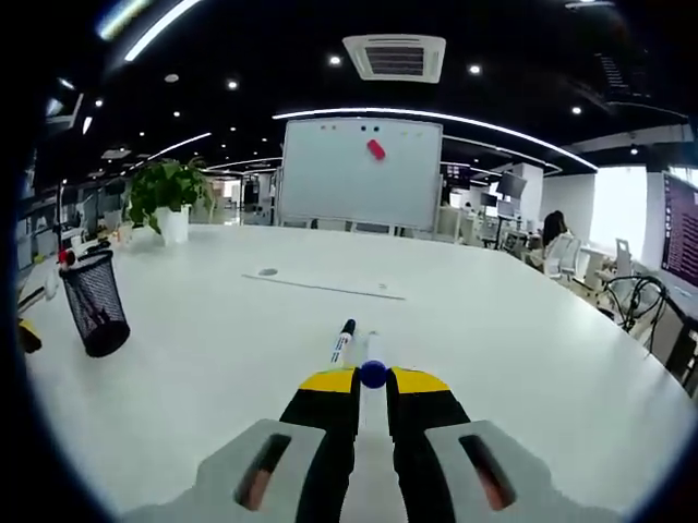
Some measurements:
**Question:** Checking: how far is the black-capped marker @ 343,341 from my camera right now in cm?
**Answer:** roughly 21.6 centimetres

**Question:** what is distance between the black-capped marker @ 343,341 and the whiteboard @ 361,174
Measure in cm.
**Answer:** roughly 111.3 centimetres

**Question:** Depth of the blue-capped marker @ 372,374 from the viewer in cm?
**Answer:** roughly 11.0 centimetres

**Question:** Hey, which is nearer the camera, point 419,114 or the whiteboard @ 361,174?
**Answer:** the whiteboard @ 361,174

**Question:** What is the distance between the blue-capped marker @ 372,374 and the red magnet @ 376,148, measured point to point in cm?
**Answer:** roughly 122.2 centimetres

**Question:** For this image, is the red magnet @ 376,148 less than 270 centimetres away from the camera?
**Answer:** yes

